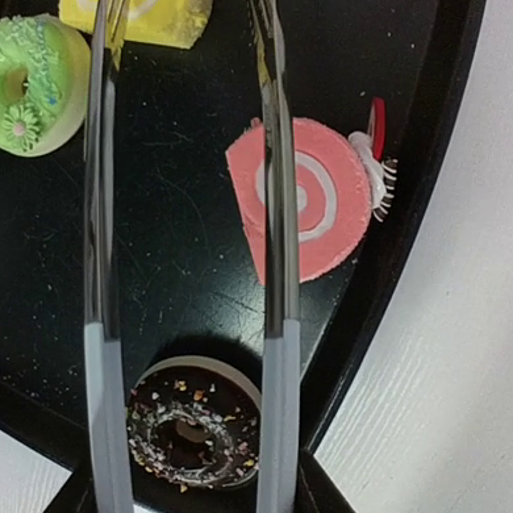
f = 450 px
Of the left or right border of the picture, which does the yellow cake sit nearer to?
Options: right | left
left

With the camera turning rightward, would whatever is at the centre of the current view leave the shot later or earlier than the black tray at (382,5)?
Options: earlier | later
earlier

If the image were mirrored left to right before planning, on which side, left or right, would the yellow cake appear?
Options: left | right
right

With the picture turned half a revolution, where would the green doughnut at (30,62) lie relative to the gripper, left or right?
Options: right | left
right

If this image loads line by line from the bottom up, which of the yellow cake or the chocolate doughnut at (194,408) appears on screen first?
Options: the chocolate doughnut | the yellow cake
the chocolate doughnut

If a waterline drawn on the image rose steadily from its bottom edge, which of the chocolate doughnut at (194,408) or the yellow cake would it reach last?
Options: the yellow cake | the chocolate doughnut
the yellow cake

